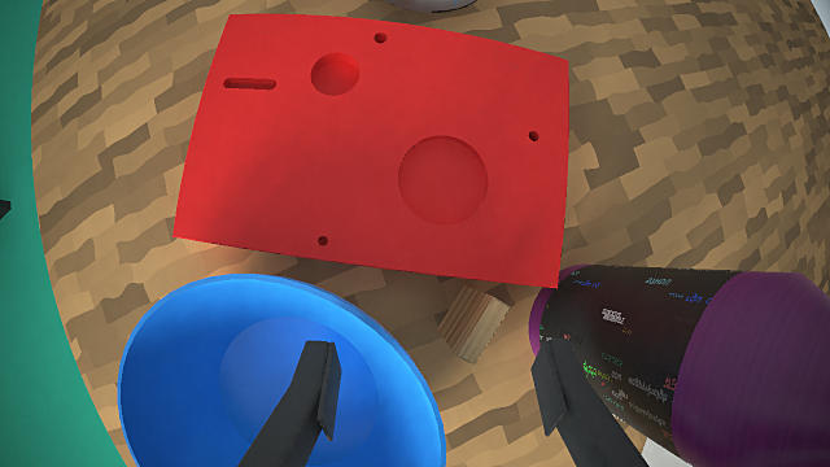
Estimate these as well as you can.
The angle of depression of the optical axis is 84 degrees.
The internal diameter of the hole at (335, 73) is 0.9 inches.
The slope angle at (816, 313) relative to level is 61 degrees.
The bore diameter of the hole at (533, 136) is 0.2 inches.
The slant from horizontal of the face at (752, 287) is 90 degrees.
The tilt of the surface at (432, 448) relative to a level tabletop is 81 degrees.
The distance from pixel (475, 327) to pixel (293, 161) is 4.1 inches.
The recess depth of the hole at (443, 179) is 0.2 inches.
